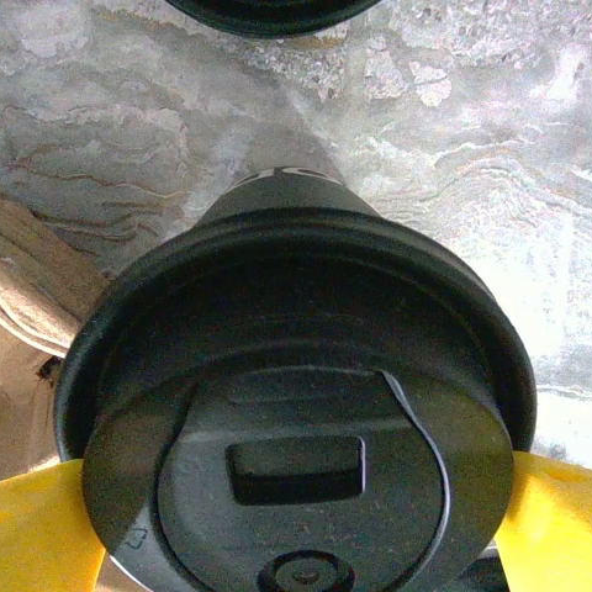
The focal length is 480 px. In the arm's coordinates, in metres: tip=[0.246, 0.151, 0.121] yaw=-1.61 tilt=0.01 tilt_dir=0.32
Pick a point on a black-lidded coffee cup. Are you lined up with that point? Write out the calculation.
Black-lidded coffee cup: pixel (294, 408)
Where the gripper would land: (300, 478)
Offset right in the picture ≈ -0.001 m
Offset up in the picture ≈ 0.027 m
Picture right, in the arm's axes = (cos(yaw), sin(yaw)) = (cos(-1.61), sin(-1.61)) = (-0.039, -0.999)
Picture up, in the arm's axes = (-sin(yaw), cos(yaw)) = (0.999, -0.039)
Move = offset right × picture right + offset up × picture up = -0.001 × (-0.039, -0.999) + 0.027 × (0.999, -0.039) = (0.027, 0.000) m
Goal = tip + move = (0.246, 0.151) + (0.027, 0.000) = (0.273, 0.151) m
Distance to move = √(0.027² + 0.000²) = 0.027 m
Lined up (within 0.02 m)? 0.027 ≥ 0.02, so no
